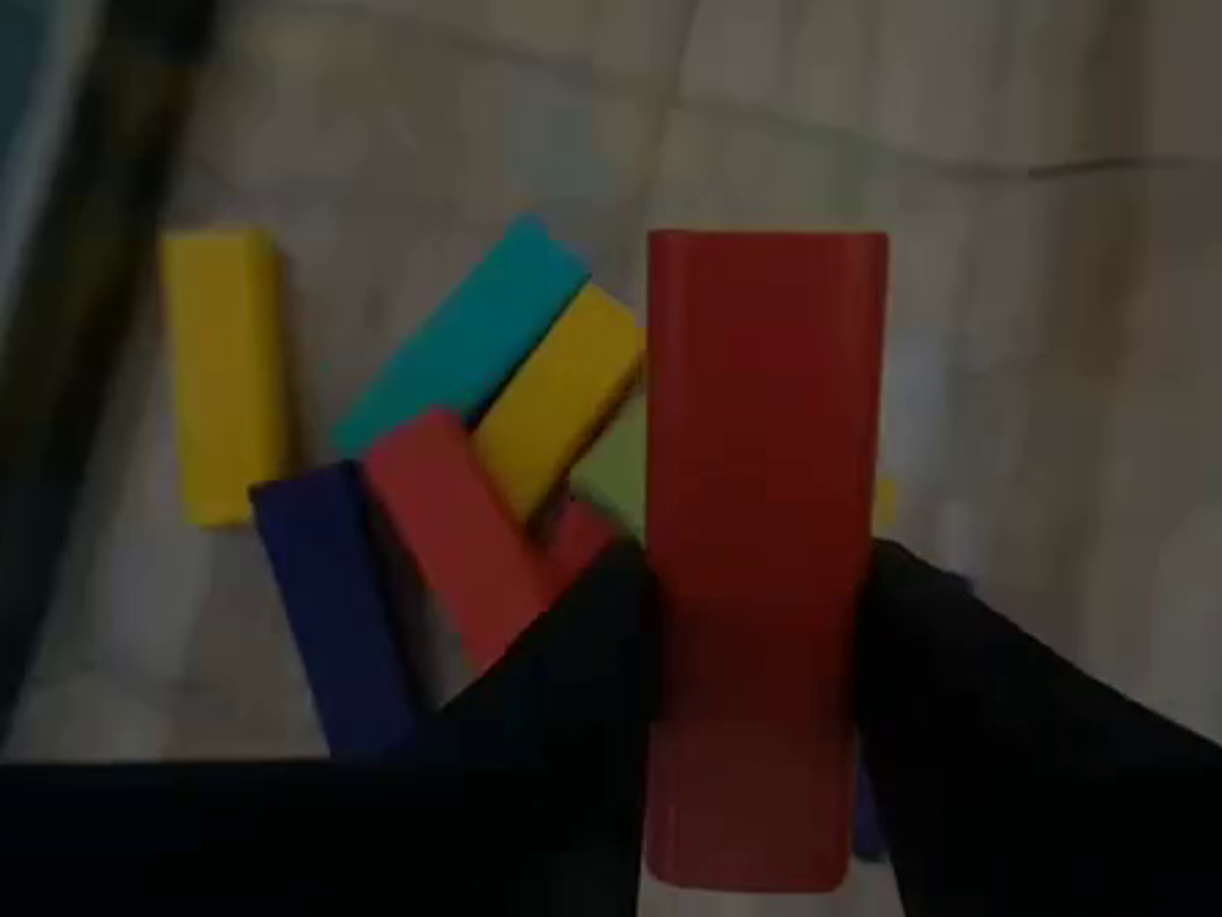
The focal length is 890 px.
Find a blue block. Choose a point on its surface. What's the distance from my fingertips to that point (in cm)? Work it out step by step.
Where the fingertips would meet: pixel (767, 588), depth ≈ 11.0 cm
Blue block: pixel (451, 367), depth ≈ 22.4 cm
Ahead = object depth − fingertip depth = 22.4 − 11.0 = 11.4 cm
Right of the fingertips ≈ -6.9 cm
Down from the fingertips ≈ -3.6 cm
Straight-line distance = √(ahead² + right² + down²) = √(11.4² + (-6.9)² + (-3.6)²) = 13.8 cm
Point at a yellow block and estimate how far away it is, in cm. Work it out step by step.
Pixel: (222, 266)
Opposite edges: (215, 229), (241, 520)
Size in the image = √((241 − 215)² + (520 − 229)²) = 292 px
Actual size ≈ 7.4 cm
Depth = focal length × actual size ÷ size in the image = 890 × 7.4 ÷ 292 = 22.6 cm
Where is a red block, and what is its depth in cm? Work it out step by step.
Pixel: (767, 301)
Opposite edges: (652, 560), (865, 562)
Size in the image = √((865 − 652)² + (562 − 560)²) = 213 px
Actual size ≈ 2.1 cm
Depth = focal length × actual size ÷ size in the image = 890 × 2.1 ÷ 213 = 8.8 cm
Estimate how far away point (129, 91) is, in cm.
23.3
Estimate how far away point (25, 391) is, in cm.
22.2
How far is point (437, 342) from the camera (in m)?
0.23
